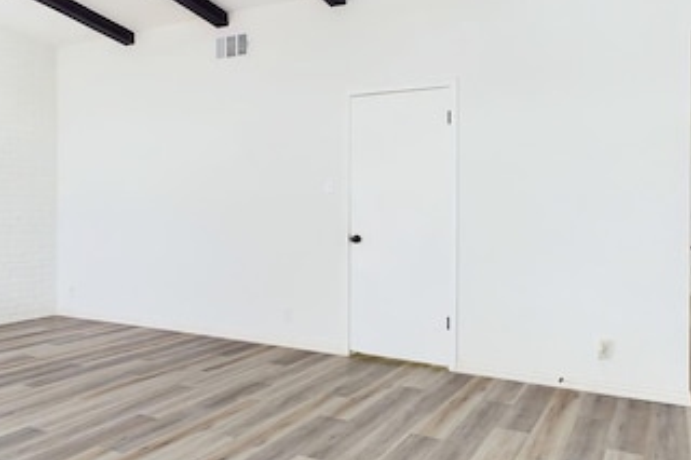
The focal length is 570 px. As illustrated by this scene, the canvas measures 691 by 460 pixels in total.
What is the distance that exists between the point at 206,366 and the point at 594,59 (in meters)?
3.60

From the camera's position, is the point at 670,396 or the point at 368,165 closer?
the point at 670,396

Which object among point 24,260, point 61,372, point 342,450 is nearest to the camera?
point 342,450

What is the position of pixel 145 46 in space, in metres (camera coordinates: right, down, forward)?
(-2.07, -1.91, 5.82)

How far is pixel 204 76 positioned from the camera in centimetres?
544

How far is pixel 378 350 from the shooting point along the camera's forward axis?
4.71 meters

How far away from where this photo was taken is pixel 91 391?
3.88 meters

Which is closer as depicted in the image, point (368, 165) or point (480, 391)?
point (480, 391)

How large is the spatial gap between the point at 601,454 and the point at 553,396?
0.89 metres

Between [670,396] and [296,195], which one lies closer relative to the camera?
[670,396]

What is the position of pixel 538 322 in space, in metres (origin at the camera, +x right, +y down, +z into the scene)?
(1.36, 0.65, 4.05)

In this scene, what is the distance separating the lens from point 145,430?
10.6 ft

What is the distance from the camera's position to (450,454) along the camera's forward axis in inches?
116

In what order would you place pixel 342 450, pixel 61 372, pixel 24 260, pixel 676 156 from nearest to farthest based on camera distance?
pixel 342 450 < pixel 676 156 < pixel 61 372 < pixel 24 260

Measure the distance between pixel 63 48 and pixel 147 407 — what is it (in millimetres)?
4705

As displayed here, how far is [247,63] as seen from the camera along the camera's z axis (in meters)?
5.19

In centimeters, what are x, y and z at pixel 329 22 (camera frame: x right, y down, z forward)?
(-14, -177, 477)

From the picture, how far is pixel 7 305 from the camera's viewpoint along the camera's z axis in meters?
6.11

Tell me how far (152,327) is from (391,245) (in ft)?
9.21

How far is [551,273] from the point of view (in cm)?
400

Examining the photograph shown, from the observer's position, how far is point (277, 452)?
2954 mm

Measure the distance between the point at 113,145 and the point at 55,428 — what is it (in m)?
3.60

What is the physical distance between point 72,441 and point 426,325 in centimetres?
255
